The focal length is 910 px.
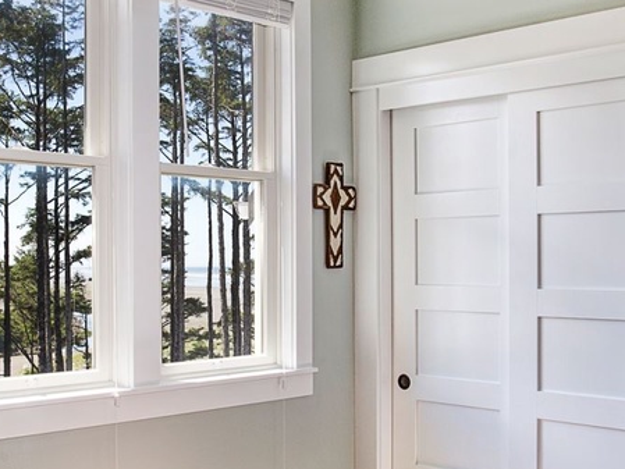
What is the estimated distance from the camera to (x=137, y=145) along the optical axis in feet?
10.0

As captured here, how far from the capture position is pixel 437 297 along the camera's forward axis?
3.66m

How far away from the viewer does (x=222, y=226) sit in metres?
3.48

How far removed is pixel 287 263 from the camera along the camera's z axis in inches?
142

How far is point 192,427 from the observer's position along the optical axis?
3201 millimetres

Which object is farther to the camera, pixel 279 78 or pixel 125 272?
pixel 279 78

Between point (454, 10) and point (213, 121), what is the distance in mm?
1042

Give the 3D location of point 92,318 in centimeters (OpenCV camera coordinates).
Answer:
(-74, 28, 303)

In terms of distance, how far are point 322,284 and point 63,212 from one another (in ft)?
3.96

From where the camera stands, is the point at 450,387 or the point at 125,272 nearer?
the point at 125,272

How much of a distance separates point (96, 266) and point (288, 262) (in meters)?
0.86

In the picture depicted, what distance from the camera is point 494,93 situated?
3.47m

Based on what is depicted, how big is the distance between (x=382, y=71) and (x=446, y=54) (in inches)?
12.1

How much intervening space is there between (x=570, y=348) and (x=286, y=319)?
1073 mm

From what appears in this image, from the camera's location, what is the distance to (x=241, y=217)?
3563 mm

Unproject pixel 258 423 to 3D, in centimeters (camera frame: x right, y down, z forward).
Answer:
(-21, 72, 344)

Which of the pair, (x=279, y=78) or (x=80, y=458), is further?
(x=279, y=78)

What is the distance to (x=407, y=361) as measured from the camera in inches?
149

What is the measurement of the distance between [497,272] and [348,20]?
127 cm

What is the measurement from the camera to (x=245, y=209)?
11.7 feet

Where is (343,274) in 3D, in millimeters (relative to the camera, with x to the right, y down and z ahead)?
(123, 172, 3845)
